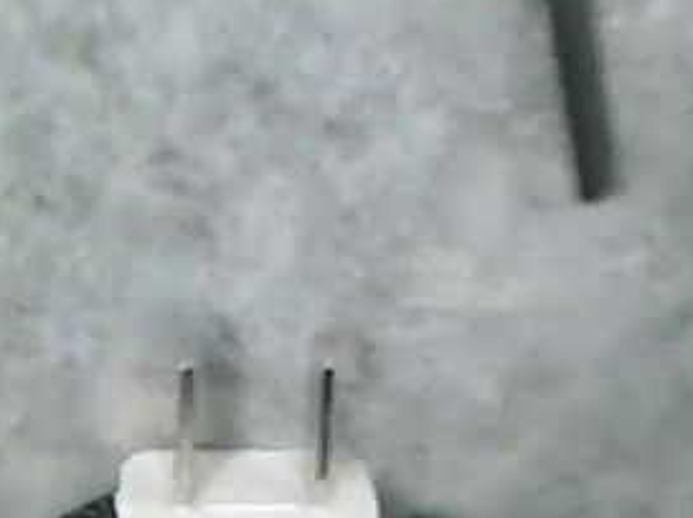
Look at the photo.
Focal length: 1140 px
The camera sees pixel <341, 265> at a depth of 4 inches.
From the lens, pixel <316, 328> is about 4 inches away.
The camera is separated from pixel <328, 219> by 4 inches.
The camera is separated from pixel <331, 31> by 4 inches.
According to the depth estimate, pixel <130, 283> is 4 inches from the camera.
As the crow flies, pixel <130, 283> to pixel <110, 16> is 1 inch.
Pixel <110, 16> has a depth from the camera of 4 inches.
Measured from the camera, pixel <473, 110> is 4 inches away.
